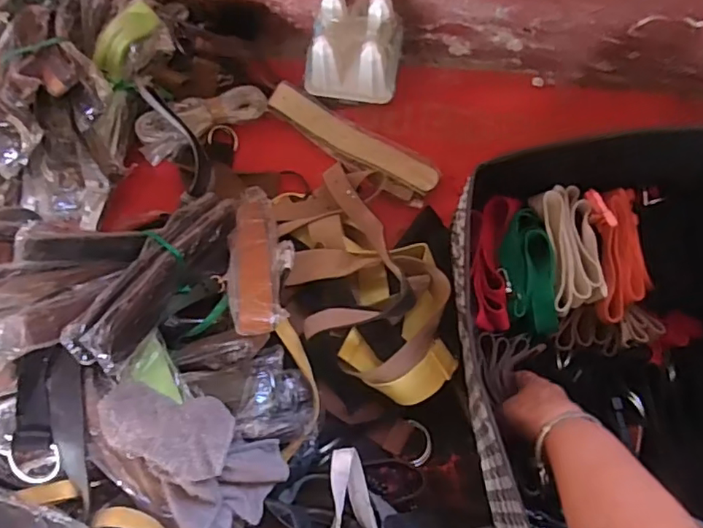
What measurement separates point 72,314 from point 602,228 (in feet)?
1.870

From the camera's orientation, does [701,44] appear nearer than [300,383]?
No

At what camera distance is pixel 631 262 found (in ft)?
2.098

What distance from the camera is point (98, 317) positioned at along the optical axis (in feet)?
1.637

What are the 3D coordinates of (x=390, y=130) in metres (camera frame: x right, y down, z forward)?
(0.055, -0.188, 0.791)

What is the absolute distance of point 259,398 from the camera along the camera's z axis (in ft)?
1.740

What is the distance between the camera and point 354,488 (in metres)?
0.574

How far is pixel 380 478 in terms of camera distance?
0.630 meters

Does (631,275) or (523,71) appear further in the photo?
(523,71)

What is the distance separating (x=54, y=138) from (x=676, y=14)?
78.4 cm

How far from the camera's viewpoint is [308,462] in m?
0.585

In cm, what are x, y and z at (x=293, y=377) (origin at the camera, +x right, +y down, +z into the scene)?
(-6.0, 11.8, 58.7)

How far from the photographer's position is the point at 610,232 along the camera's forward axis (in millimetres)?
649

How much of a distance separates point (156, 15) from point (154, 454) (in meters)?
0.563

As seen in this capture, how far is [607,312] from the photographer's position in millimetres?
632

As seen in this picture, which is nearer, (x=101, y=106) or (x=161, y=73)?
(x=101, y=106)

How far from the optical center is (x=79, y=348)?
48.5 cm

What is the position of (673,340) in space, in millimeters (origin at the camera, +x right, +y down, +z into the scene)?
(382, 90, 667)

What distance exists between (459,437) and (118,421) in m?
0.372

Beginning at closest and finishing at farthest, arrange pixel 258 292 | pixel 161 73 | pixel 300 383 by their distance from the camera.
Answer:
pixel 258 292
pixel 300 383
pixel 161 73

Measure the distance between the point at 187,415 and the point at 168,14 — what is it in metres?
0.547

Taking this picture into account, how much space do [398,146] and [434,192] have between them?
82 mm

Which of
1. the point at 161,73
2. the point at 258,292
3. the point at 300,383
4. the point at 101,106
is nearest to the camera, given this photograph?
the point at 258,292
